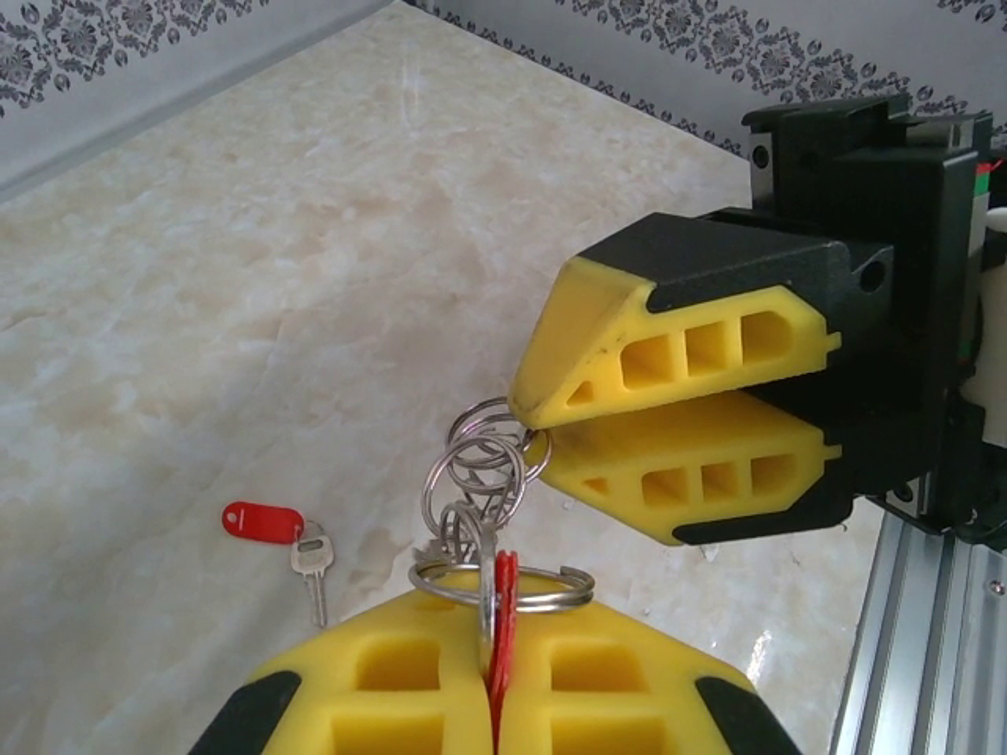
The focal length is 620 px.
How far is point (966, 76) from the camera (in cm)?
59.6
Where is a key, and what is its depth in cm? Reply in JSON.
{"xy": [312, 554], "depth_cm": 37.0}
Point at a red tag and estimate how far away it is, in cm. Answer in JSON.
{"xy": [246, 519], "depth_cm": 36.8}
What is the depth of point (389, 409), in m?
0.44
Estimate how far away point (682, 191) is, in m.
0.64
